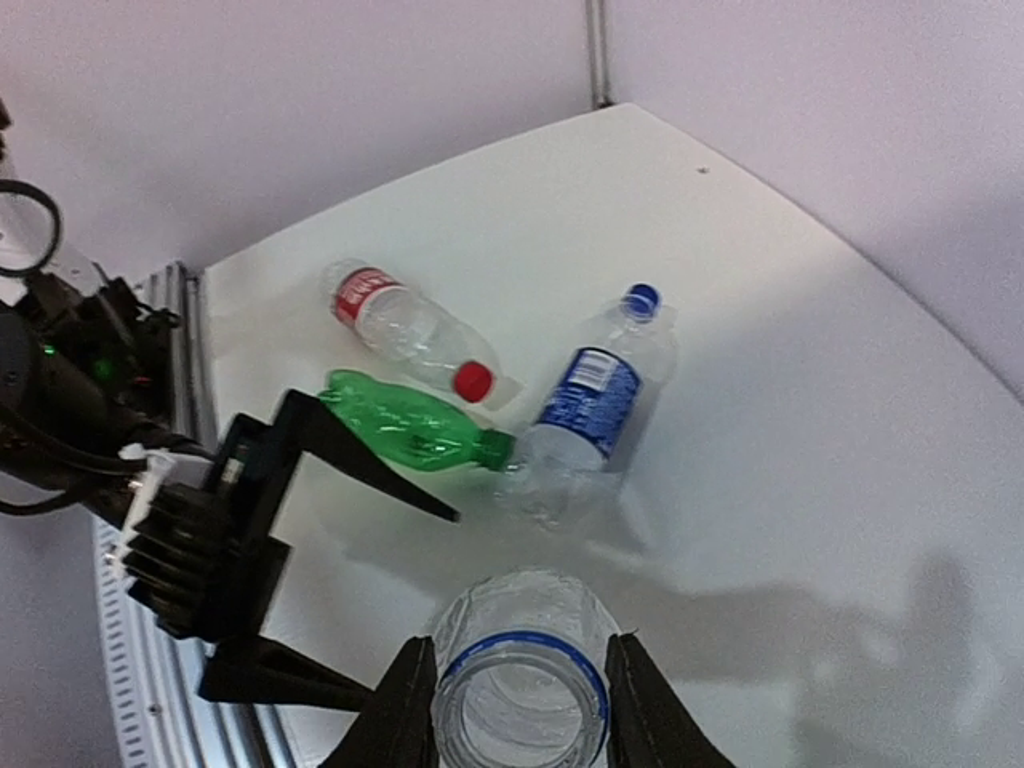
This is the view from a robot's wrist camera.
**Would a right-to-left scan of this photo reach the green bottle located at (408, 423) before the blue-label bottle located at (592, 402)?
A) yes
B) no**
B)

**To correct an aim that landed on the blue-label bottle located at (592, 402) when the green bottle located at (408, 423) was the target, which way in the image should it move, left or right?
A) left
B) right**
A)

